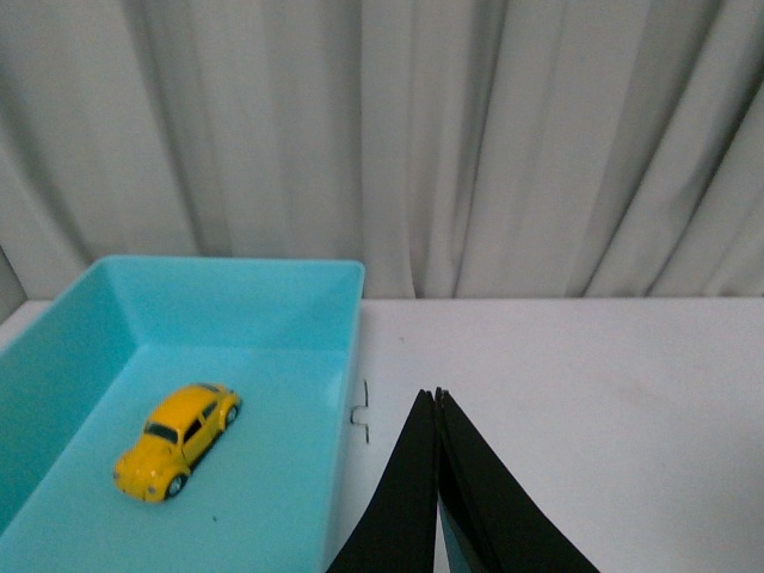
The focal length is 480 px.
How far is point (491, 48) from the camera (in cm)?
40.5
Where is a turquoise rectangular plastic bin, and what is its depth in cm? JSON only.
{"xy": [145, 327], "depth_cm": 47.2}
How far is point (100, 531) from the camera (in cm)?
32.4
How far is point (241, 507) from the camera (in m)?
0.339
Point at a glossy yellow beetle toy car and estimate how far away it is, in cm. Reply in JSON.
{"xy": [152, 472], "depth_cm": 32.9}
